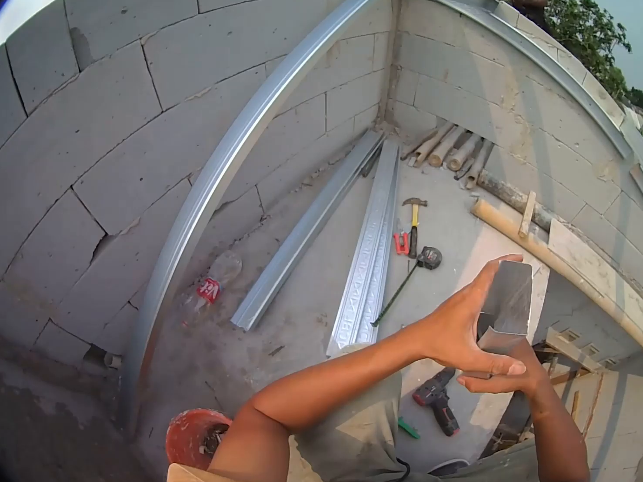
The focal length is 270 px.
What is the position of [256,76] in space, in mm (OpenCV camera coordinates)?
(-193, -461, 634)

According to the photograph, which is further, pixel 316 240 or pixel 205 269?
pixel 316 240

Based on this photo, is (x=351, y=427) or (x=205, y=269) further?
(x=205, y=269)

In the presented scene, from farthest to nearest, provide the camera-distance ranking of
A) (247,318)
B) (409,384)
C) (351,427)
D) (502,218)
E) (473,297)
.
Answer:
(502,218) > (247,318) > (409,384) > (351,427) > (473,297)

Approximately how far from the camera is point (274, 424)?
0.262m

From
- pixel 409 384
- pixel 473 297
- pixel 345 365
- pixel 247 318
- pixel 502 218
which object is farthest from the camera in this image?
pixel 502 218

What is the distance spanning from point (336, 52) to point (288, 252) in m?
0.747

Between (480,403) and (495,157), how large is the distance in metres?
1.099

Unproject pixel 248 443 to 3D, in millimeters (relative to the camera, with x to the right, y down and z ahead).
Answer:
(-84, 218, 220)

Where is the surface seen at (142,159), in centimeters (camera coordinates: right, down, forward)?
(-43.4, -19.1, 51.2)

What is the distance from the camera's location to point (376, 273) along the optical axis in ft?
2.842

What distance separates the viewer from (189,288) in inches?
34.60

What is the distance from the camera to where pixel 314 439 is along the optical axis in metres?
0.313

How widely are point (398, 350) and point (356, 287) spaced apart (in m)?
0.567

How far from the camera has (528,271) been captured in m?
0.202

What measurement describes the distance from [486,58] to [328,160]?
88.8 centimetres

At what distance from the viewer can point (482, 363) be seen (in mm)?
192

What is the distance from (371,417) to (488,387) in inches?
6.50

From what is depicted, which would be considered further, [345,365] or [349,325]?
[349,325]

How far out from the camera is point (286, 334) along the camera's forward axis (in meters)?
0.791

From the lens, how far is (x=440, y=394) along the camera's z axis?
606 mm

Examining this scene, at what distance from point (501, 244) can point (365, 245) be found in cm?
54.2

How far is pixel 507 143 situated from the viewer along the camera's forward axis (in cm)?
98.2
